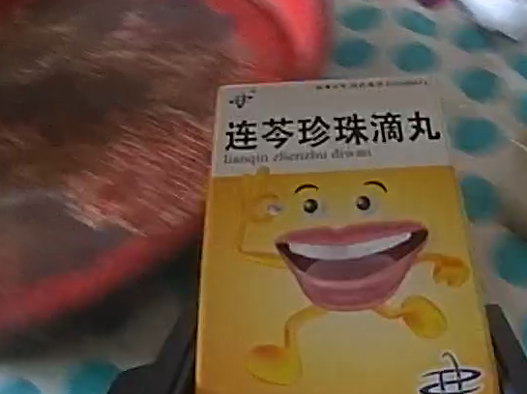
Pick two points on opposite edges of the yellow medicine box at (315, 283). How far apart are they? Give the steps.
Actual size: about 5.0 cm
Opposite edges: (200, 289), (476, 277)
Apparent size = sqrt((476 - 200)^2 + (289 - 277)^2) = 276 px
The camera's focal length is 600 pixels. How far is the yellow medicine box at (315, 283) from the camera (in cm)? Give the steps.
Depth = focal length * actual size / apparent size = 600 * 5.0 / 276 = 10.9 cm
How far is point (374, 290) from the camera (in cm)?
10.2
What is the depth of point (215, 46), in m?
0.319
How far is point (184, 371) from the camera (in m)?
0.092
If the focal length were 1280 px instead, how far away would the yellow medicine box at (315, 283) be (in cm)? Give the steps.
Depth = focal length * actual size / apparent size = 1280 * 5.0 / 276 = 23.2 cm
